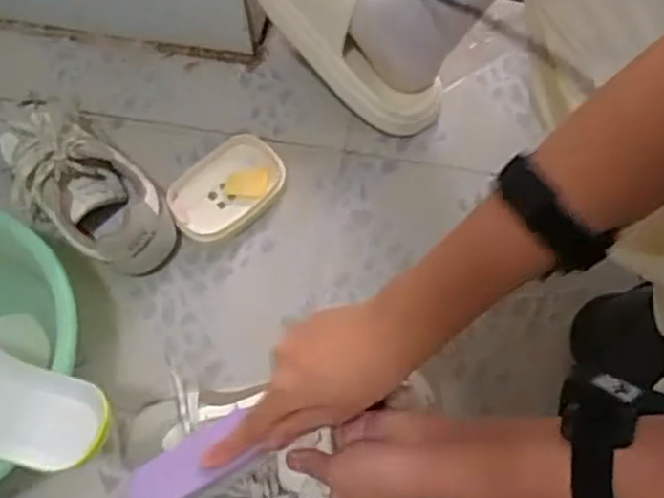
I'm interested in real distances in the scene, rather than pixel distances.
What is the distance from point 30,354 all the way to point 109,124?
0.839ft

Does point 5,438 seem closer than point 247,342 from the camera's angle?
Yes

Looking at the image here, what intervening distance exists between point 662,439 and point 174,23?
23.80 inches

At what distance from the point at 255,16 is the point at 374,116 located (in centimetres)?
15.8

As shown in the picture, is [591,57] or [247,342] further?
[247,342]

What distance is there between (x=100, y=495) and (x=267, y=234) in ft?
0.923

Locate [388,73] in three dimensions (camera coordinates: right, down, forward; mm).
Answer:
(55, -172, 698)

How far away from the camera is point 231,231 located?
0.687 meters

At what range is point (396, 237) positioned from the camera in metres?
0.692

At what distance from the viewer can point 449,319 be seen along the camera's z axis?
38.9cm

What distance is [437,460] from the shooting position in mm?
417

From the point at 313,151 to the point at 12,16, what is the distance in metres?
0.377

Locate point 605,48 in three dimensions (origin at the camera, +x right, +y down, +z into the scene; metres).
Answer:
(0.179, -0.131, 0.472)

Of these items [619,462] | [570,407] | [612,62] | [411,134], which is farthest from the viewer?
[411,134]

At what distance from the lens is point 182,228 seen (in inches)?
27.18

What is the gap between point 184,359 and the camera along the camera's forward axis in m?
0.658

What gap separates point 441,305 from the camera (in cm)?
38.8

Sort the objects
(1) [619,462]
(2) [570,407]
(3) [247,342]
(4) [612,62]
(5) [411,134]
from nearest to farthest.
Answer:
(1) [619,462] < (2) [570,407] < (4) [612,62] < (3) [247,342] < (5) [411,134]

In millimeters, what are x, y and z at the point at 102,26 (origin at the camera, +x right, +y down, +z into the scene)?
(-246, -239, 758)

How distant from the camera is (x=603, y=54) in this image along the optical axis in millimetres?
475

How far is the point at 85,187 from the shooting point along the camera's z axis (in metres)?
0.663

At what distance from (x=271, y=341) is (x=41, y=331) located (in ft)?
0.711

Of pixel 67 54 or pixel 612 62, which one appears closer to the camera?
pixel 612 62
